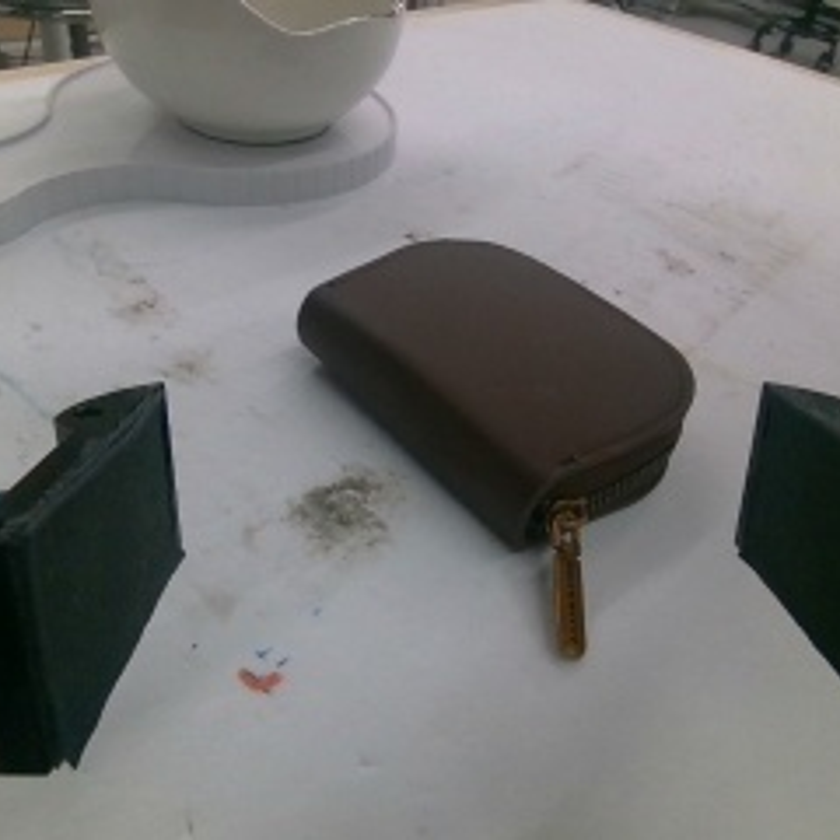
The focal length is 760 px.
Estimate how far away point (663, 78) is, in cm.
58.2
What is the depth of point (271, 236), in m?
0.313
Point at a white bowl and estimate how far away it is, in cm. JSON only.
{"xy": [260, 68], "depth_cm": 30.3}
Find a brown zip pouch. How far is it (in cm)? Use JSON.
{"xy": [523, 386], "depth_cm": 21.1}
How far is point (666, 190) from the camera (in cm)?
40.3
